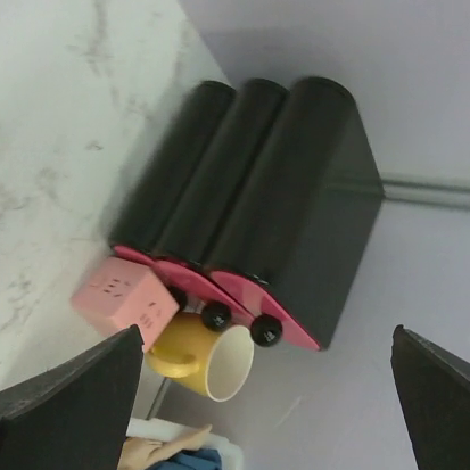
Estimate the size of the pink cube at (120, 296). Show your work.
Physical size ≈ 8.2 cm
Opposite edges: (93, 272), (160, 331)
Apparent size = √((160 - 93)² + (331 - 272)²) = 89 px
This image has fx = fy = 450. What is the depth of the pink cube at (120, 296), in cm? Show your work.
Distance from the camera = focal length × physical size / apparent size = 450 × 8.2 / 89 = 41.5 cm
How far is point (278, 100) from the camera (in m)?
0.40
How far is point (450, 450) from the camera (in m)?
0.10
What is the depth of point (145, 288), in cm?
39.4
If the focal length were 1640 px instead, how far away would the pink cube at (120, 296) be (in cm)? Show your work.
Distance from the camera = focal length × physical size / apparent size = 1640 × 8.2 / 89 = 151.1 cm
